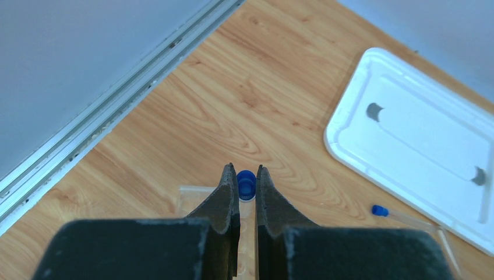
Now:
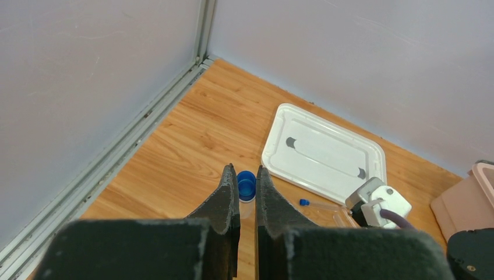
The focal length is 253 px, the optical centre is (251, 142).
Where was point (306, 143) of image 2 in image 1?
[397, 116]
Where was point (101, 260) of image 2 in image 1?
on the gripper
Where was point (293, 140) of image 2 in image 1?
[379, 108]
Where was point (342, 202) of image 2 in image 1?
[439, 218]
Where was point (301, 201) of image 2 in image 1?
[375, 208]
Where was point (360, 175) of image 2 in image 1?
[476, 180]
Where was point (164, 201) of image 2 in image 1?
[171, 179]
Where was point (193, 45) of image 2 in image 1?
out of view
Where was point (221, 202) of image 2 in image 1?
on the gripper
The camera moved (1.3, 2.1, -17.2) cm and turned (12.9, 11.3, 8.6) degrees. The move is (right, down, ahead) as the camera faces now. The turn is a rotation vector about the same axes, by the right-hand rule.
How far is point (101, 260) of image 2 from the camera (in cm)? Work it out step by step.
Match in image 1: it moves with the camera, so can't triangulate
Depth by eye ≈ 3.1 cm
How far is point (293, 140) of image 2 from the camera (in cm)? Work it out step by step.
Match in image 1: (379, 108)
Lens distortion: small
Corrected for the turn = (379, 108) rotated by (-12.9, -11.3, -8.6) degrees = (319, 152)
Disparity in x = 319 − 293 = 26 px
Pixels from centre = 319 − 251 = 68 px
Depth = (focal length × move right − pixels from centre × move ahead) / disparity = (253 × 1.3 − 68 × (-17.2)) / 26 = (328.9 − (-1169.6)) / 26 = 1498.5 / 26 = 57.6 cm
